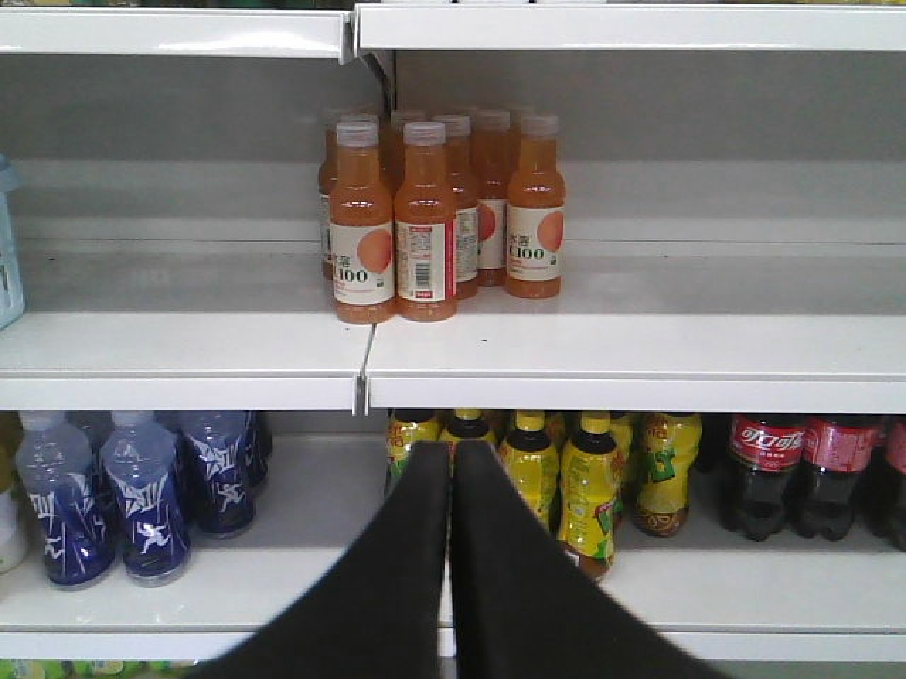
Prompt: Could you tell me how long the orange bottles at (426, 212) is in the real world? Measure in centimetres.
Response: Roughly 20.1 cm.

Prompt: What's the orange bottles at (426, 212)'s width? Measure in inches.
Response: Looks like 2.4 in.

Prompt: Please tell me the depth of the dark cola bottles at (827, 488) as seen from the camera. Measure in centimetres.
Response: Maybe 83.3 cm.

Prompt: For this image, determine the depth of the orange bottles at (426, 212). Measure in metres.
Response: Estimated at 0.692 m.

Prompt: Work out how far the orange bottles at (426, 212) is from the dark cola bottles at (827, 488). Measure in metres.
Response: My estimate is 0.577 m.

